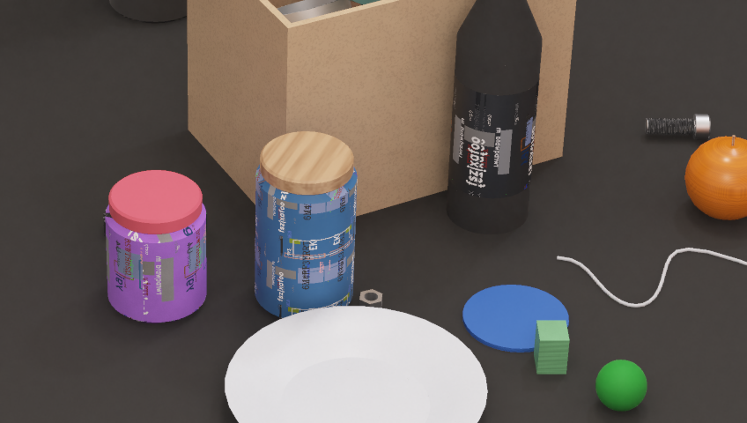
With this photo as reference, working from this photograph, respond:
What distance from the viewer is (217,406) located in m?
2.128

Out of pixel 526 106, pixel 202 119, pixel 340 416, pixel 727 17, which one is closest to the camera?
pixel 340 416

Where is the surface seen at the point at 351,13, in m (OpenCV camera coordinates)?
(-0.020, -0.172, 2.232)

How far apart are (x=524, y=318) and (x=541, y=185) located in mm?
215

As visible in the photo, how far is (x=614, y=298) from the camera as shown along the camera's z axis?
2267 mm

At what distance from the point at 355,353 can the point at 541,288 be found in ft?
0.647

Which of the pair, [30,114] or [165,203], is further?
[30,114]

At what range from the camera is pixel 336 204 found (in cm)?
215.8

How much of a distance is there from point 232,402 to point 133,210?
0.193m

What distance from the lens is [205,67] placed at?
2392mm

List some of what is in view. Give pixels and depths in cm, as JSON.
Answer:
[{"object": "jar", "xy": [305, 224], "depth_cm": 216.0}]

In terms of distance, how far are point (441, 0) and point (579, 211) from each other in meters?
0.251

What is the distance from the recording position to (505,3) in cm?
222.9

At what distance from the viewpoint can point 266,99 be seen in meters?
2.285

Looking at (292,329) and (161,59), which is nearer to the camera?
(292,329)

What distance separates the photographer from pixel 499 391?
2157 mm

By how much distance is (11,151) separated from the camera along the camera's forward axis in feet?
7.976

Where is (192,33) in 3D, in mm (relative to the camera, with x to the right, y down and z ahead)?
(-169, -167, 2399)
